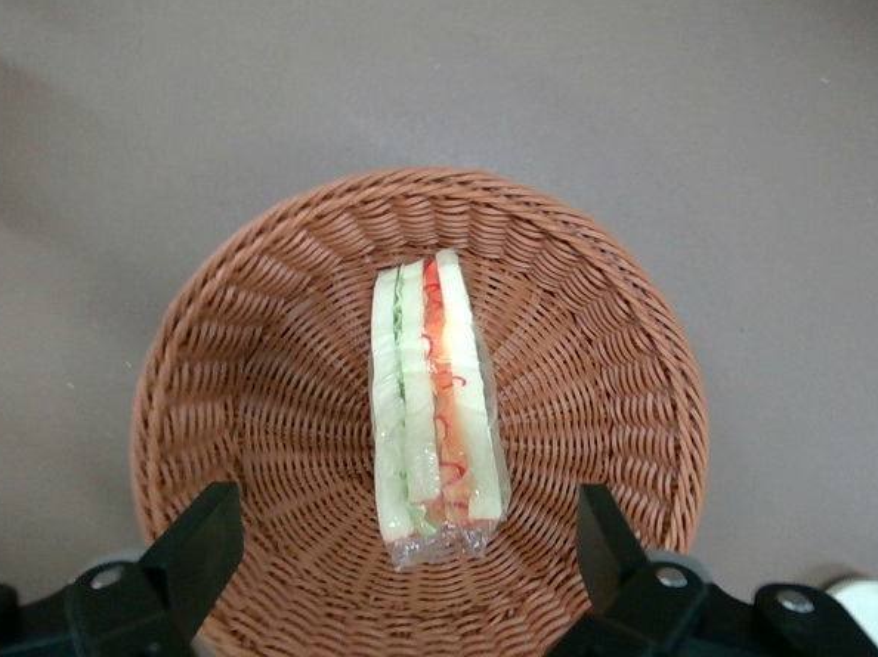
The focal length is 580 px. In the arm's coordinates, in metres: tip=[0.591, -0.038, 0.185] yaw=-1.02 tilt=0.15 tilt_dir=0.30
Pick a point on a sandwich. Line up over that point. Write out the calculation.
Sandwich: at (430, 415)
Spot straight below the gripper: (419, 436)
Error right in the picture ≈ 0.005 m
Error up in the picture ≈ 0.006 m
Picture right, in the arm's axes = (cos(yaw), sin(yaw)) = (cos(-1.02), sin(-1.02)) = (0.523, -0.852)
Picture up, in the arm's axes = (-sin(yaw), cos(yaw)) = (0.852, 0.523)
Move = error right × picture right + error up × picture up = 0.005 × (0.523, -0.852) + 0.006 × (0.852, 0.523) = (0.008, -0.001) m
Goal = tip + move = (0.591, -0.038) + (0.008, -0.001) = (0.599, -0.039) m
Length of the move = √(0.008² + (-0.001)²) = 0.008 m
Already lined up (within 0.02 m)? 0.008 < 0.02, so yes
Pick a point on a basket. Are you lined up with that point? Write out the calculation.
Basket: at (260, 332)
Spot straight below the gripper: (419, 436)
Error right in the picture ≈ -0.092 m
Error up in the picture ≈ 0.036 m
Picture right, in the arm's axes = (cos(yaw), sin(yaw)) = (cos(-1.02), sin(-1.02)) = (0.523, -0.852)
Picture up, in the arm's axes = (-sin(yaw), cos(yaw)) = (0.852, 0.523)
Move = error right × picture right + error up × picture up = -0.092 × (0.523, -0.852) + 0.036 × (0.852, 0.523) = (-0.017, 0.097) m
Goal = tip + move = (0.591, -0.038) + (-0.017, 0.097) = (0.574, 0.059) m
Length of the move = √((-0.017)² + 0.097²) = 0.098 m
Lined up (within 0.02 m)? 0.098 ≥ 0.02, so no
